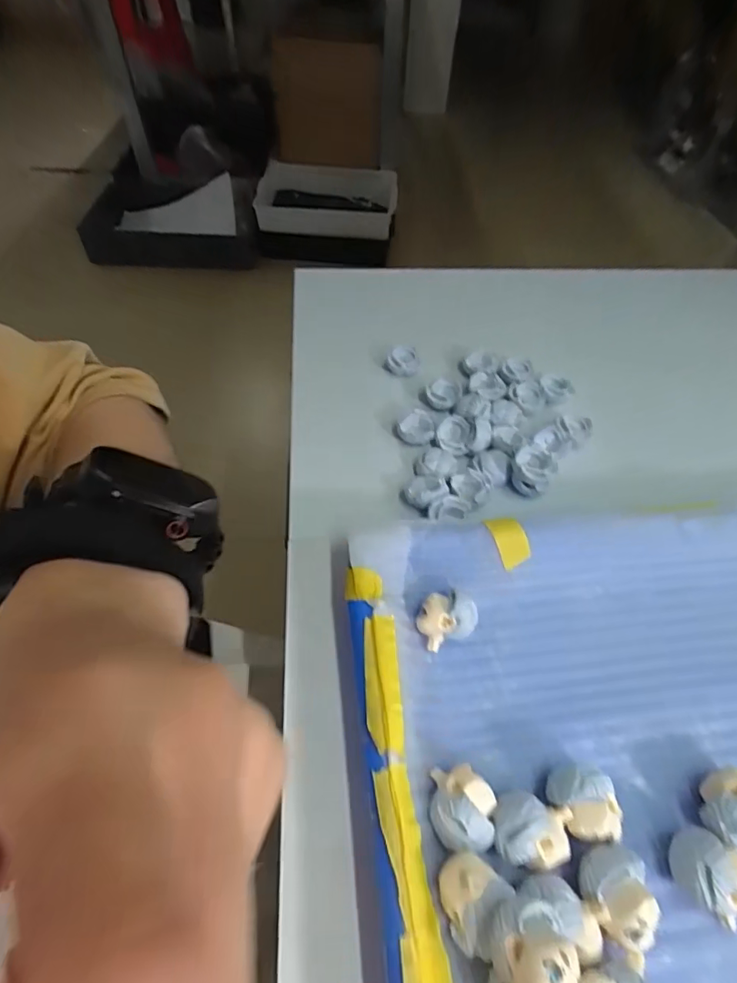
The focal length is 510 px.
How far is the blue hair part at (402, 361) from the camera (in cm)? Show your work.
Edge pixels: (382, 362), (418, 362)
True size ≈ 2.6 cm
Apparent size = 418 − 382 = 36 px
Depth = focal length × true size / apparent size = 510 × 2.6 / 36 = 36.8 cm
